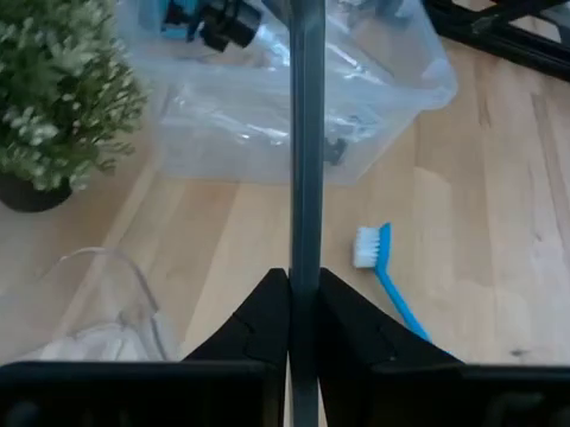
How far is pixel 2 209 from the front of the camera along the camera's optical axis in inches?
12.48

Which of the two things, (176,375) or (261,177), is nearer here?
(176,375)

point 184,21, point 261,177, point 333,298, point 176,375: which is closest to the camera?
point 176,375

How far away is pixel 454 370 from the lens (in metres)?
0.038

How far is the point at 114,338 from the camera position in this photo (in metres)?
0.289

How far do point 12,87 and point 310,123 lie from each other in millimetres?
195

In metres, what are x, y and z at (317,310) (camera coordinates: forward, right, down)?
(0.087, 0.007, 0.022)

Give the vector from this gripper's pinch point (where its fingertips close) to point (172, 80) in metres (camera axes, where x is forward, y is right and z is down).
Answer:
(0.152, -0.082, -0.112)

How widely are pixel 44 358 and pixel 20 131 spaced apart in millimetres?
171

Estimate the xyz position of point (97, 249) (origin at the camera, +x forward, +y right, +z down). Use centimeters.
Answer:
(32.1, -16.1, 3.1)

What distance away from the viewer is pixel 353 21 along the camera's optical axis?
0.385 m

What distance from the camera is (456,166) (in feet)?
1.603

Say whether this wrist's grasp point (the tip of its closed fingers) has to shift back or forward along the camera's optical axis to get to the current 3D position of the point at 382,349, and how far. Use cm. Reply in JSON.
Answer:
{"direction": "back", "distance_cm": 4.8}

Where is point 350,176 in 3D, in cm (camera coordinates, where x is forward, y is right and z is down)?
(41.2, 6.9, -3.9)

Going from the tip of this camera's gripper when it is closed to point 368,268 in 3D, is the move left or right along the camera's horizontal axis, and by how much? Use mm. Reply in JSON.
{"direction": "right", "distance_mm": 77}

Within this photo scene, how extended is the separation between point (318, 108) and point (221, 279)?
0.273 meters

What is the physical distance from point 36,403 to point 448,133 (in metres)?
0.552

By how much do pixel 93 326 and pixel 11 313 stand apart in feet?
0.201

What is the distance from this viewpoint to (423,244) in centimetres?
41.3

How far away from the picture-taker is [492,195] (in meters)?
0.478

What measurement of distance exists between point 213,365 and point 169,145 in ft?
1.079

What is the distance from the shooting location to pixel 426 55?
329 millimetres

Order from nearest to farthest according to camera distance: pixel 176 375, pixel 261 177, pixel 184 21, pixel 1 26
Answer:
pixel 176 375, pixel 1 26, pixel 184 21, pixel 261 177

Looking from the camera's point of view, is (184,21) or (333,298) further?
(184,21)

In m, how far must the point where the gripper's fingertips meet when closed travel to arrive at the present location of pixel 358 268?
0.279

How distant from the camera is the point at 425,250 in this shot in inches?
16.15
